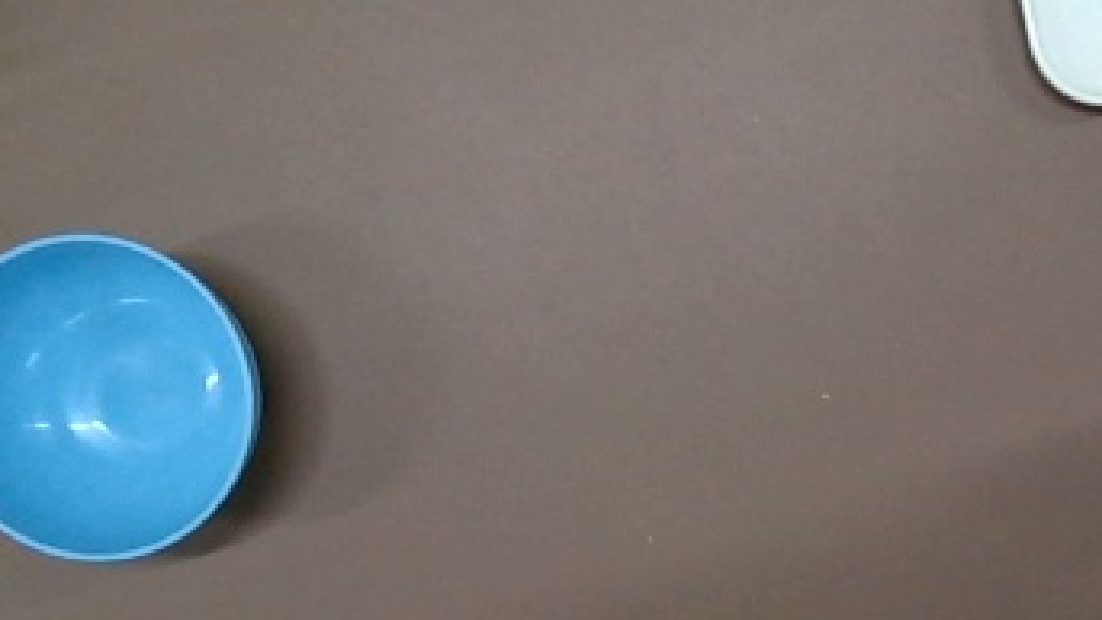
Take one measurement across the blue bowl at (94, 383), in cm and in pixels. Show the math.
Real size ≈ 13.7 cm
Edges: (93, 236), (93, 560)
Apparent size = 560 - 236 = 324 px
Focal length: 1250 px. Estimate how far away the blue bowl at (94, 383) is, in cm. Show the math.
Distance from the camera = focal length * real size / apparent size = 1250 * 13.7 / 324 = 52.9 cm
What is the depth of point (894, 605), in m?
0.566
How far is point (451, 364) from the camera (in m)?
0.556
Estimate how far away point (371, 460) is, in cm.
56.1
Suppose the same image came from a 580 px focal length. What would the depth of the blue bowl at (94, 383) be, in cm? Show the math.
Distance from the camera = focal length * real size / apparent size = 580 * 13.7 / 324 = 24.5 cm
